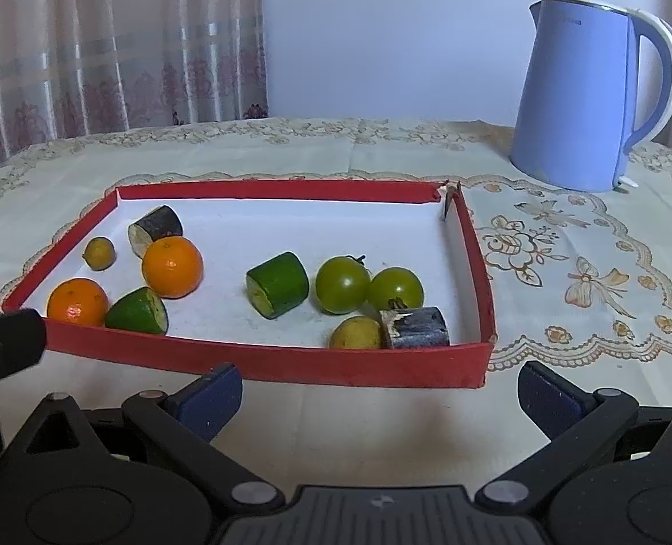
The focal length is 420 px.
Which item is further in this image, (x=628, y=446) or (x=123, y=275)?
(x=123, y=275)

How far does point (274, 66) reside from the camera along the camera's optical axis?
1.252 meters

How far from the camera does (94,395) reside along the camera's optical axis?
21.3 centimetres

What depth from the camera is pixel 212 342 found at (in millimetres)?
204

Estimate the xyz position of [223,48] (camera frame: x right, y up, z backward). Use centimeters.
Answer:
(-36.3, 68.3, -116.9)

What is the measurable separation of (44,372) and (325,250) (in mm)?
223

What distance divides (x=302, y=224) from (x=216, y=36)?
1.071 m

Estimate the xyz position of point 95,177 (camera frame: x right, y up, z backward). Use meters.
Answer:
(-0.318, 0.120, -0.491)

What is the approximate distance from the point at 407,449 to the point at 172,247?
19.2 centimetres

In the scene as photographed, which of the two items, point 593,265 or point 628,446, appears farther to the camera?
point 593,265

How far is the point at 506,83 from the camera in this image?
3.125 feet

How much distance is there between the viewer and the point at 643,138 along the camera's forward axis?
1.238 feet

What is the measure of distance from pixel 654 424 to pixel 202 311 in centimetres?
25.6

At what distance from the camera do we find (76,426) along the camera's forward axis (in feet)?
0.228

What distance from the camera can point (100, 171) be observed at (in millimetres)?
508

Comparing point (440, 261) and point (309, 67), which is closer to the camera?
point (440, 261)

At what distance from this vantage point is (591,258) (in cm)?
31.4

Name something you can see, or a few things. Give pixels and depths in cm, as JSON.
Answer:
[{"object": "yellowish longan", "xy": [356, 334], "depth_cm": 21.6}, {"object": "blue electric kettle", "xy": [586, 95], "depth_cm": 38.4}, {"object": "red-walled tray", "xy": [293, 370], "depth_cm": 21.1}, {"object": "embroidered cloth", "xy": [643, 284], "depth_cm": 28.1}]
